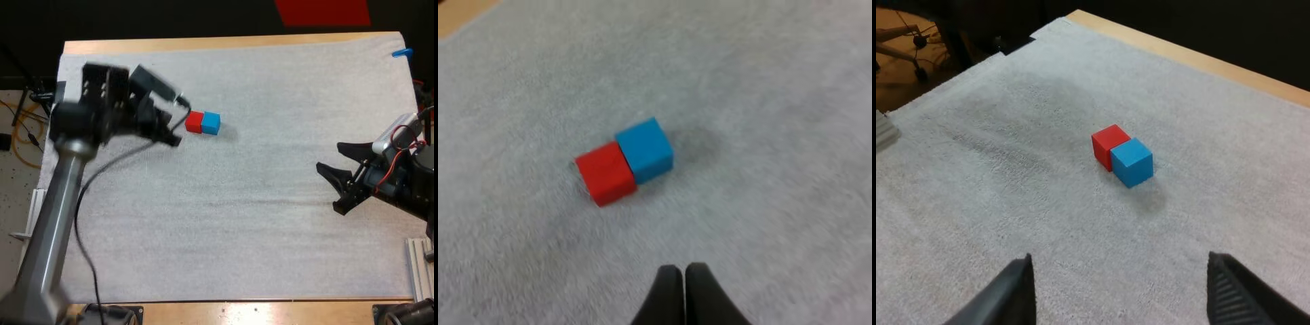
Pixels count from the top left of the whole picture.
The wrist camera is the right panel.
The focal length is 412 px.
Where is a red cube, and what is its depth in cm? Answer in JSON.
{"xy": [1108, 146], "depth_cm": 52.6}
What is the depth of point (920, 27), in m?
2.412
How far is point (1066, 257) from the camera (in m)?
0.466
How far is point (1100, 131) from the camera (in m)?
0.547
